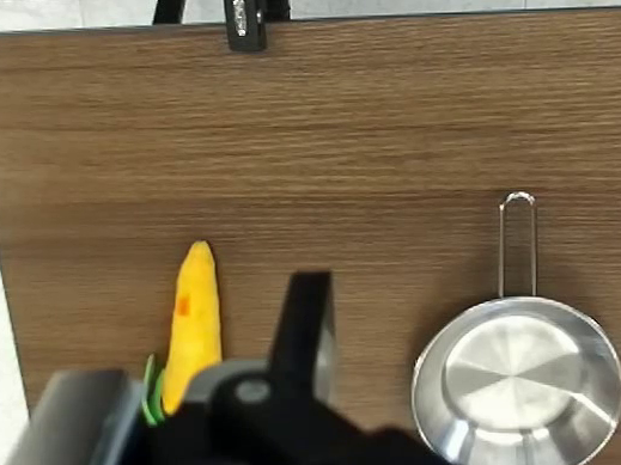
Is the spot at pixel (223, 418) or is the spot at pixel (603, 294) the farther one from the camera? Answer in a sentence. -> It's the spot at pixel (603, 294).
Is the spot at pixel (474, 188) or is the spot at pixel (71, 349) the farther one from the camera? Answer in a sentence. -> It's the spot at pixel (71, 349).
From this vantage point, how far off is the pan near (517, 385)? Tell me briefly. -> Around 57.2 cm.
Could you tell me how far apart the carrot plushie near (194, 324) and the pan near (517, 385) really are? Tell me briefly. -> Approximately 21.3 cm.
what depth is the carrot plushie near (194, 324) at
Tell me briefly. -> Approximately 53.5 cm.
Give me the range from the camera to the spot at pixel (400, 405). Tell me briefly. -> Depth: 59.8 cm.
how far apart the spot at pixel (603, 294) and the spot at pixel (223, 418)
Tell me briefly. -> About 47.8 cm apart.
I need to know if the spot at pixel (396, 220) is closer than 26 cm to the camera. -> no
